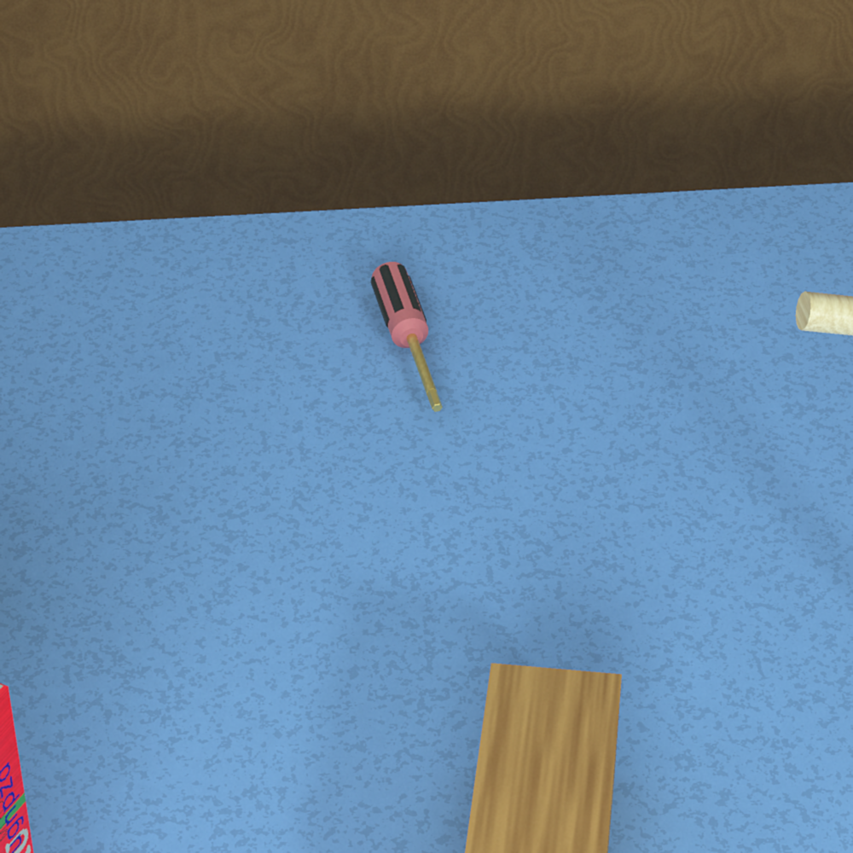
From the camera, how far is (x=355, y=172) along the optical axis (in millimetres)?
1440

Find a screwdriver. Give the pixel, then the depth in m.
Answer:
(404,318), 1.066 m

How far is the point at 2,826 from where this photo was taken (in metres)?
0.70

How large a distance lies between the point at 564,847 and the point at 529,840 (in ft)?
0.04

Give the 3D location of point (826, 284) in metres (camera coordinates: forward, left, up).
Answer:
(1.111, -0.174, 0.062)

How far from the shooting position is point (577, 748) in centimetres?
83.8

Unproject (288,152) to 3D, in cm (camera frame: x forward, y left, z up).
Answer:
(142.7, 7.7, 15.3)

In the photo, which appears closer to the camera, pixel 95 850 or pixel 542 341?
pixel 95 850

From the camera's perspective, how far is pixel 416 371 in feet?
3.50

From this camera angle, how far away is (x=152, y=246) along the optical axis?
1132 mm

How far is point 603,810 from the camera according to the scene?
81.8 centimetres

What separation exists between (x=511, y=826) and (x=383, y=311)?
1.055 feet

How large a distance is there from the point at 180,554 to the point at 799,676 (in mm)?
239

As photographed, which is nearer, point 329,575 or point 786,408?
point 329,575

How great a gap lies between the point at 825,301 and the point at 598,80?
734mm

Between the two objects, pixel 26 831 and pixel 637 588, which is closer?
pixel 26 831

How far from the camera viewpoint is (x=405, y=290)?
1.08 metres

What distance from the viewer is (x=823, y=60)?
1419 mm
